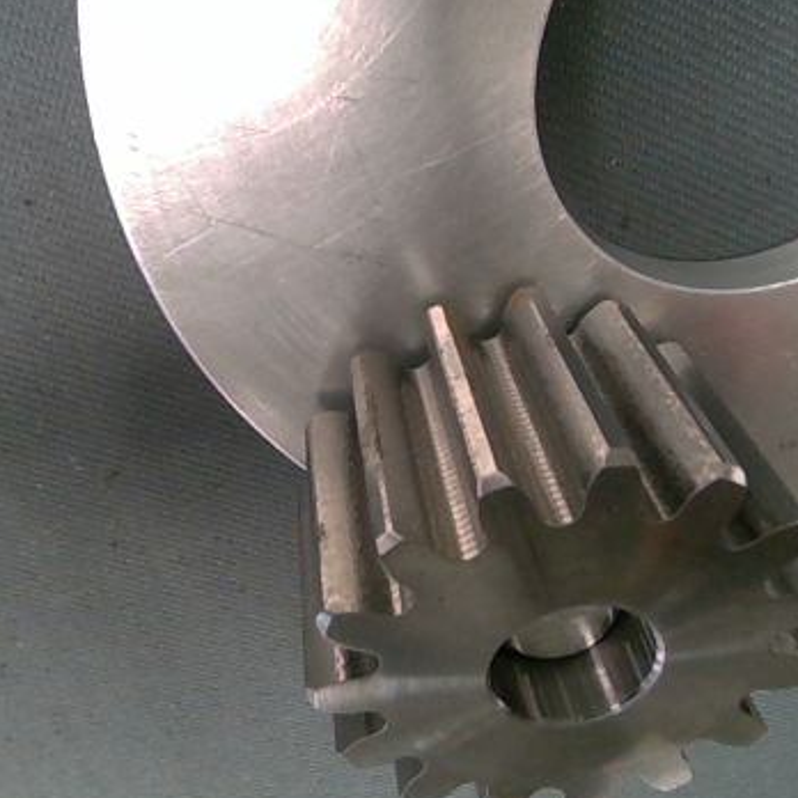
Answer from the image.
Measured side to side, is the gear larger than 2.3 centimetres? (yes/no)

yes

